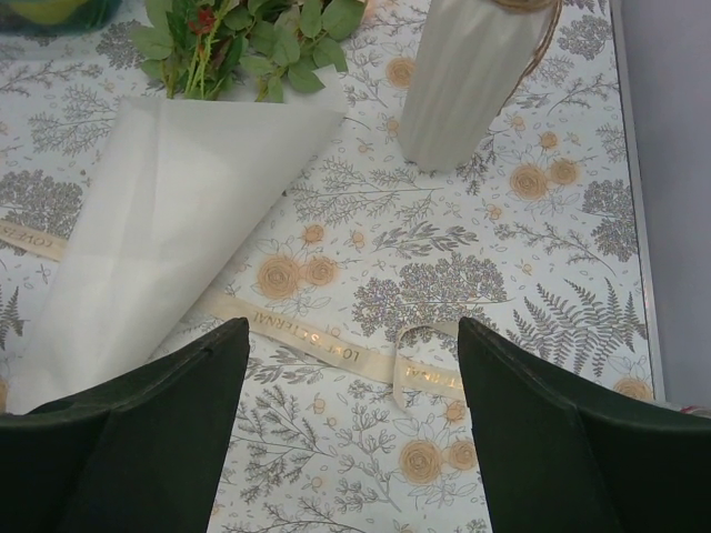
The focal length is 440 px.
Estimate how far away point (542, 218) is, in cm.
45.3
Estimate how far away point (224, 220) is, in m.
0.38
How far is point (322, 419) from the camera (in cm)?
40.7
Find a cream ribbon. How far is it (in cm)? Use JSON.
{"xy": [401, 372], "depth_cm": 41.6}
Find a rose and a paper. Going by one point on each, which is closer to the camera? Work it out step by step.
Rose: at (527, 180), depth ≈ 46.1 cm
Paper: at (191, 174), depth ≈ 36.4 cm
Depths: 36.4 < 46.1
Closer to the camera: paper
